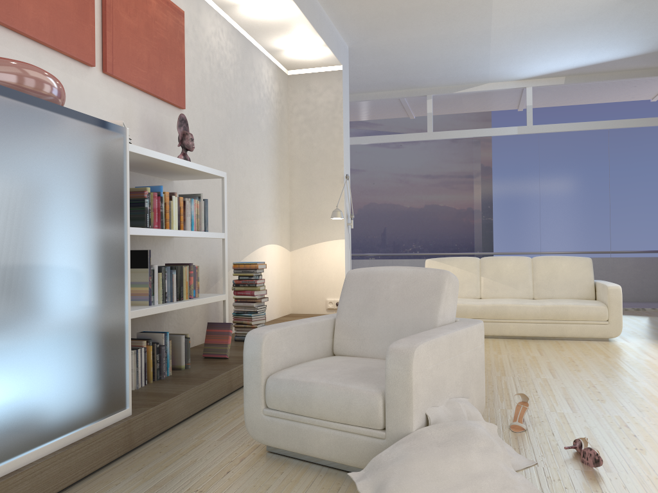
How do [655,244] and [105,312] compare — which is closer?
[105,312]

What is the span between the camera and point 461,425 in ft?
7.44

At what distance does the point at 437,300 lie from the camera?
2840mm

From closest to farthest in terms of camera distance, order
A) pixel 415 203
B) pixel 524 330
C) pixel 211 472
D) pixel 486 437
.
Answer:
1. pixel 486 437
2. pixel 211 472
3. pixel 524 330
4. pixel 415 203

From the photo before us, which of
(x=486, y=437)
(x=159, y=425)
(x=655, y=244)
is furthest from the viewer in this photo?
(x=655, y=244)

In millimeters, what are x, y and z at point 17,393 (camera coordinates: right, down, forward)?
(-1142, 538, 2087)

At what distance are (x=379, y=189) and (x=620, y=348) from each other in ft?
31.7

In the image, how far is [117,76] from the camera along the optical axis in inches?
147

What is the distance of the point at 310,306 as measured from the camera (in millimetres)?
7113

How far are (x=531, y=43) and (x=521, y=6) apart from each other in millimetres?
1218

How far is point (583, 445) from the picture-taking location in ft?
8.46

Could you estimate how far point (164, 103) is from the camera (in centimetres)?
437

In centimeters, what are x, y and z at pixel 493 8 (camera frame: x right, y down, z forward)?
(180, -261, 624)

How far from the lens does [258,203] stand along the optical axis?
619cm

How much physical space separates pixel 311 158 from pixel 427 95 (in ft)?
10.4

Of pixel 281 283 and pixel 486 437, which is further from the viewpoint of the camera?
pixel 281 283

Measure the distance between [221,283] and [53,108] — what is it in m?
3.12

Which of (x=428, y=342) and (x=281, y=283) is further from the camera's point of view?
(x=281, y=283)

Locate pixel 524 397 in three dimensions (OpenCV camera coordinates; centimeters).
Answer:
(108, 84, 317)

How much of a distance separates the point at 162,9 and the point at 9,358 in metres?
3.12

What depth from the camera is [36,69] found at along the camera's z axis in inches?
91.9

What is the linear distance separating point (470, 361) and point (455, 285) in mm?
410

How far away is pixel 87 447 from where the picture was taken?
2410 millimetres
